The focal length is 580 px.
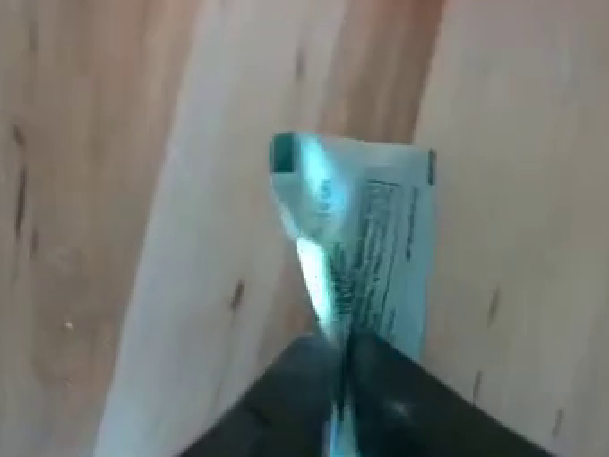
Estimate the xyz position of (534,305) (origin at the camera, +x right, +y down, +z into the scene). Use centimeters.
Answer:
(4.2, 1.4, 10.7)

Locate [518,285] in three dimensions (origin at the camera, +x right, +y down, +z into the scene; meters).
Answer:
(0.039, 0.011, 0.107)

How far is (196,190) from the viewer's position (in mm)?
101

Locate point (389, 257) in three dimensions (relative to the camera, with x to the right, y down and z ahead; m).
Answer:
(0.014, 0.005, 0.098)

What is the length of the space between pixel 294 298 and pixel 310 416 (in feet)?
0.105

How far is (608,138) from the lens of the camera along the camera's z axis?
0.356 ft

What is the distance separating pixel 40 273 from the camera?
0.321ft

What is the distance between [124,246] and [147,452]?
3.7cm

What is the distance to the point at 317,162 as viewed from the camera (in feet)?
0.325

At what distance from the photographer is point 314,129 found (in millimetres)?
103

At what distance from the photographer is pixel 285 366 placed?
0.087 meters

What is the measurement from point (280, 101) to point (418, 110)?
24 mm

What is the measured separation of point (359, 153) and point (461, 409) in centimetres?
4.7

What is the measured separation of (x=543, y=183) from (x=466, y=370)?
3.7cm

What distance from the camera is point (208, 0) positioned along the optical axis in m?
0.101

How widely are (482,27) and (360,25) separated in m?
0.022

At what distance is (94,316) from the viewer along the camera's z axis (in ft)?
0.324

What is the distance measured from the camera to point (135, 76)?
99mm
